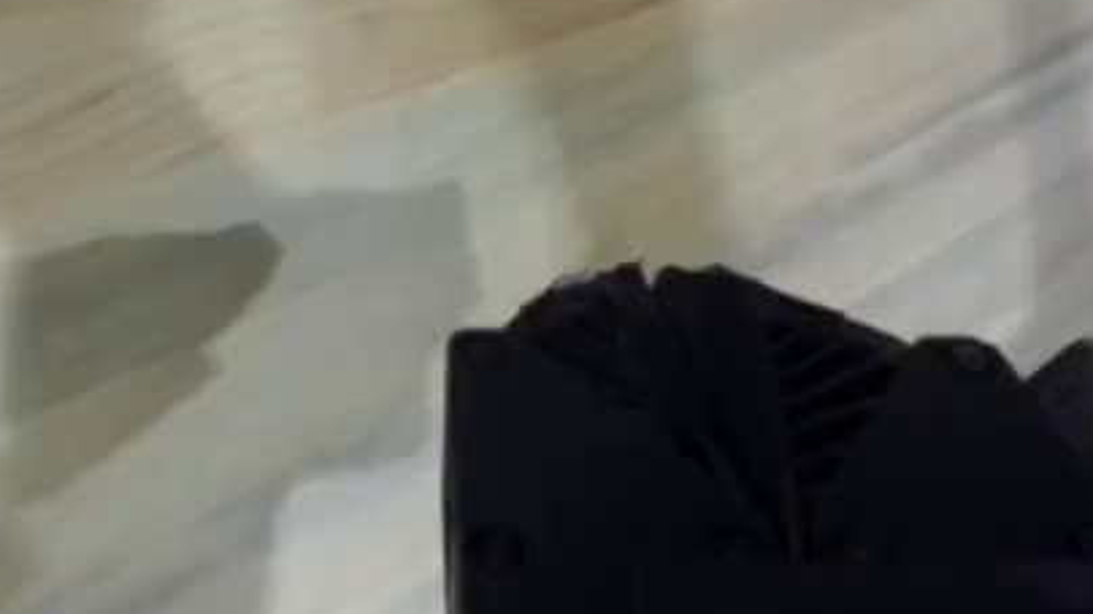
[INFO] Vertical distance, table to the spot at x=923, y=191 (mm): 0
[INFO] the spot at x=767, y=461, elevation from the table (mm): 170
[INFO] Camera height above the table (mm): 241
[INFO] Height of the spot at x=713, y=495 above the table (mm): 171
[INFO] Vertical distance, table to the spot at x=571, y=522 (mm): 166
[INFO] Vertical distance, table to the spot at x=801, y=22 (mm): 0
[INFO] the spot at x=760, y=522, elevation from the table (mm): 175
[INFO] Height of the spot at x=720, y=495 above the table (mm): 171
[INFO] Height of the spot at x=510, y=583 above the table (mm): 169
